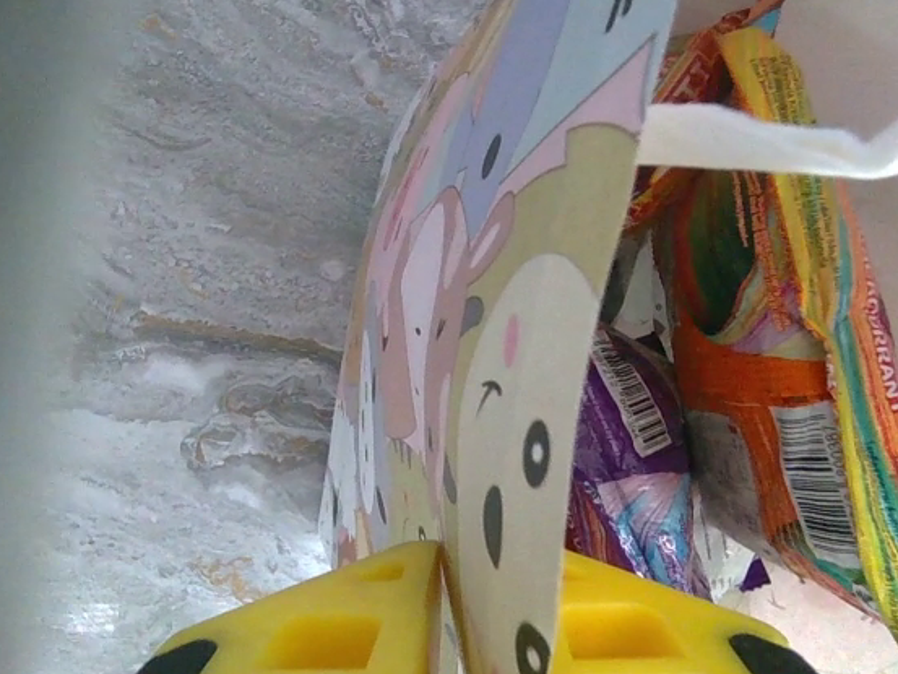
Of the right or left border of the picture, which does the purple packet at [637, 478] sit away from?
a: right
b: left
b
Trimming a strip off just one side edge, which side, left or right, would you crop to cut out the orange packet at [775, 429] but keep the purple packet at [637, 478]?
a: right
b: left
a
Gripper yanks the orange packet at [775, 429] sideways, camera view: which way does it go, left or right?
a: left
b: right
a
